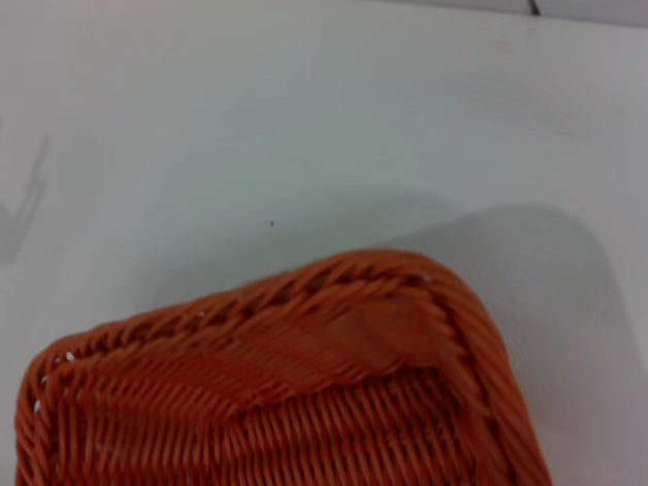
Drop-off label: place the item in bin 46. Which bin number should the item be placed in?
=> The item should be placed in bin 46.
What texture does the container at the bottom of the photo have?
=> Woven, like wicker
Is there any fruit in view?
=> No, there is no fruit in view.
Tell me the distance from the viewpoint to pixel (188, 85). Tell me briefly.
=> That's 37.6 centimeters.
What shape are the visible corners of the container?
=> Rounded
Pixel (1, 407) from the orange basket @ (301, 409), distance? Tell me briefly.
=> approx 23.4 centimeters
